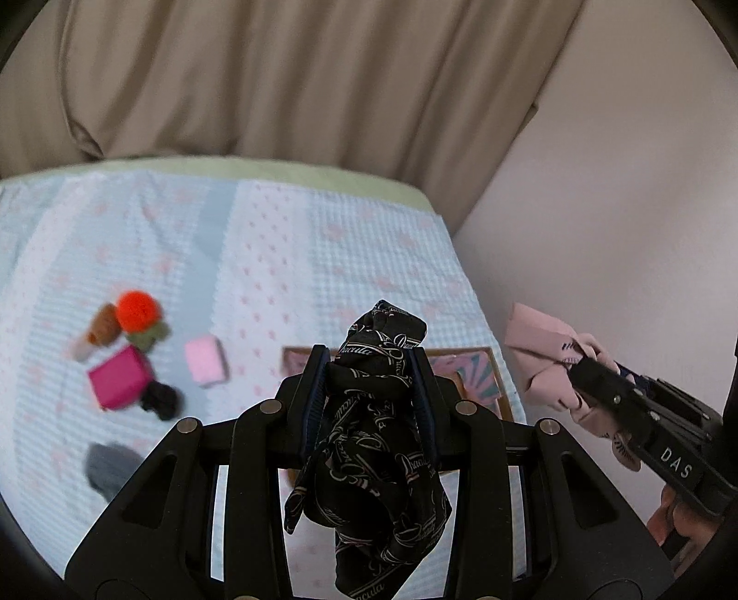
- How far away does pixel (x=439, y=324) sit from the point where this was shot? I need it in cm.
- 55.1 centimetres
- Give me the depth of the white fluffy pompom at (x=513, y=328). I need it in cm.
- I don't see a white fluffy pompom.
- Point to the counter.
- I can't spot any counter.
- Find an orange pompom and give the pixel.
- (x=135, y=310)
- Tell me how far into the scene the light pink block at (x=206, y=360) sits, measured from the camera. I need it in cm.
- 34.6 centimetres
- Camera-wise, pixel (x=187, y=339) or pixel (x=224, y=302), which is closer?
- pixel (x=187, y=339)
